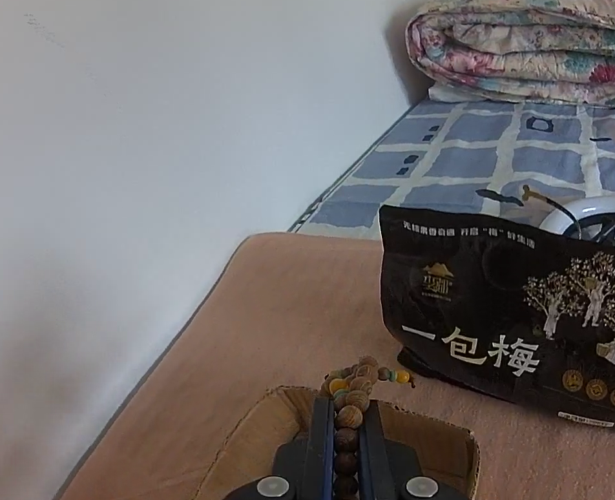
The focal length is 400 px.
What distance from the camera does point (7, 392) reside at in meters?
0.316

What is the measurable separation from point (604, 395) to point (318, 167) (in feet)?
1.958

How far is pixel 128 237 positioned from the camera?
0.440m

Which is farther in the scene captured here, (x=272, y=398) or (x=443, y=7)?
(x=443, y=7)

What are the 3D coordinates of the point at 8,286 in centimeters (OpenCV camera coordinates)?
(-30.8, 2.4, 32.4)

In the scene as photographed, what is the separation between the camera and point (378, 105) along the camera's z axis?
0.869 metres

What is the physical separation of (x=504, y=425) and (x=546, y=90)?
2.715 feet

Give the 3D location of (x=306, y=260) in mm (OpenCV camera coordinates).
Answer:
(-1, 14, 513)

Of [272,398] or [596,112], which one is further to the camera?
[596,112]

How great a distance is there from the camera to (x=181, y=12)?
45.0 centimetres

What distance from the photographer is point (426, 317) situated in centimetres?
28.9

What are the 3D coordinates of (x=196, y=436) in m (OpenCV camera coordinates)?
(-0.113, 0.180, 0.351)

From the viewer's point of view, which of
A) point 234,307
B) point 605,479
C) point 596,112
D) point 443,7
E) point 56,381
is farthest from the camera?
point 443,7

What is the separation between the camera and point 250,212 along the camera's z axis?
596 mm

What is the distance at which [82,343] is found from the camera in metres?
0.395

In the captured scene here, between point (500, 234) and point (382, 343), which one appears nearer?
point (500, 234)

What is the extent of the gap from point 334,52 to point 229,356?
1.989 ft

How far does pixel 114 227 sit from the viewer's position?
1.391ft

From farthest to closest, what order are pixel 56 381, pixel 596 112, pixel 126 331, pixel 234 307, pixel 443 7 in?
pixel 443 7, pixel 596 112, pixel 234 307, pixel 126 331, pixel 56 381

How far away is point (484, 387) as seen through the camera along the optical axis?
0.902 ft

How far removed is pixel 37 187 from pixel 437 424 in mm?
424

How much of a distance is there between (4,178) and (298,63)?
1.651 ft

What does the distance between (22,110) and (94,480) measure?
401 mm
